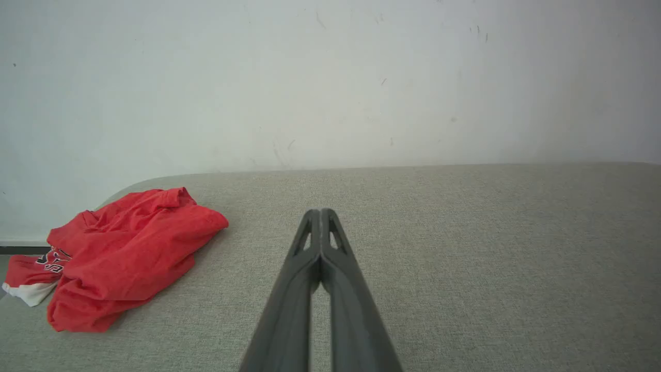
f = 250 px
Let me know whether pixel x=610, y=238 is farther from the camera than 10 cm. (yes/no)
yes
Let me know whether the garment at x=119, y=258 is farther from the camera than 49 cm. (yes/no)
no
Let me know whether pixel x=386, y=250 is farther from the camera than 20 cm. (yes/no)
yes
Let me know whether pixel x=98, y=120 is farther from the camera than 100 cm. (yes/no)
no
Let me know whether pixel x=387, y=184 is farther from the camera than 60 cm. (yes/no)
no
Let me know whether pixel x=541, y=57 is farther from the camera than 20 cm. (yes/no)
yes
